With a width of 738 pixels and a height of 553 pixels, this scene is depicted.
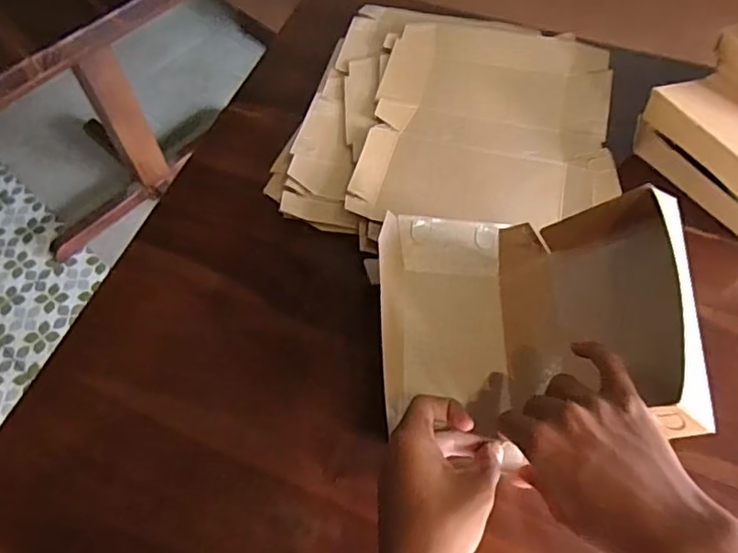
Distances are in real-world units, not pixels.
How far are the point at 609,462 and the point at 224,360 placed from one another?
1.060 ft

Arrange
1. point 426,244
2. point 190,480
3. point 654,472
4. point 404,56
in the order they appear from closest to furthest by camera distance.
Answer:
point 654,472, point 190,480, point 426,244, point 404,56

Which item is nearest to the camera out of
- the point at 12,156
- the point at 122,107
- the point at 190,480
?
the point at 190,480

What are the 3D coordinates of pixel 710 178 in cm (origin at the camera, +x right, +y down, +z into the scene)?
(34.1, -9.8, 56.7)

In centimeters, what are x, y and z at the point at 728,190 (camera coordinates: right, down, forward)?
(35.2, -8.4, 55.6)

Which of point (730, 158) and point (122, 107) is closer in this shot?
point (730, 158)

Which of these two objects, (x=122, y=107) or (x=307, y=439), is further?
(x=122, y=107)

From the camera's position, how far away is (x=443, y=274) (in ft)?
1.705

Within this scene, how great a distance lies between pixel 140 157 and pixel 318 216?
3.150 ft

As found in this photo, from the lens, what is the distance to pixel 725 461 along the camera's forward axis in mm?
458

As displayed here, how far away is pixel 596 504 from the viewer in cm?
30.9

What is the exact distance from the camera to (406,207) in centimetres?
56.9

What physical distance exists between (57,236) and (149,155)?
1.074 ft

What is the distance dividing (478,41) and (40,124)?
141.6 cm

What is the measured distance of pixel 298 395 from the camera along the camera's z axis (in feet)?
1.602

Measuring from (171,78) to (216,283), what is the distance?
150.8 cm

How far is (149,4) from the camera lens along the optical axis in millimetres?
793

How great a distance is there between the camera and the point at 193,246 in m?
0.547

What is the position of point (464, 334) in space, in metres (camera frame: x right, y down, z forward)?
(0.085, 0.052, 0.506)

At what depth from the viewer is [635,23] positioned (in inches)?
42.21

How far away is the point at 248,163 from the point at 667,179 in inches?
17.75

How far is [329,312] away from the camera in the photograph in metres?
0.520

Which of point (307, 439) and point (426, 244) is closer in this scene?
point (307, 439)
